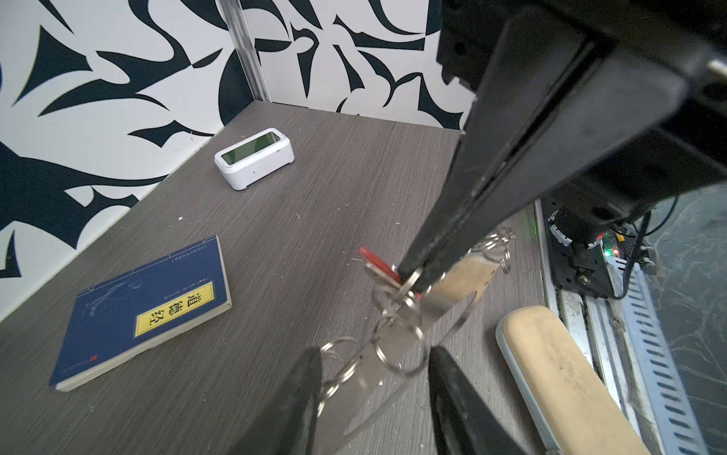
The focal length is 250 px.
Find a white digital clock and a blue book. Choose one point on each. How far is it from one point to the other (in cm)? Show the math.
White digital clock: at (248, 160), depth ≈ 47.2 cm
Blue book: at (150, 304), depth ≈ 34.0 cm
Offset across the image ≈ 21.9 cm
Depth offset = 47.2 − 34.0 = 13.2 cm
Distance = √(offset across the image² + depth offset²) = √(21.9² + 13.2²) = 25.6 cm
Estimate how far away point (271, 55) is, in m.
0.681
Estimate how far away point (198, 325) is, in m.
0.336
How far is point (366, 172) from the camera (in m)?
0.514
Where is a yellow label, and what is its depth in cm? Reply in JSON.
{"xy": [178, 307], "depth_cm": 33.7}
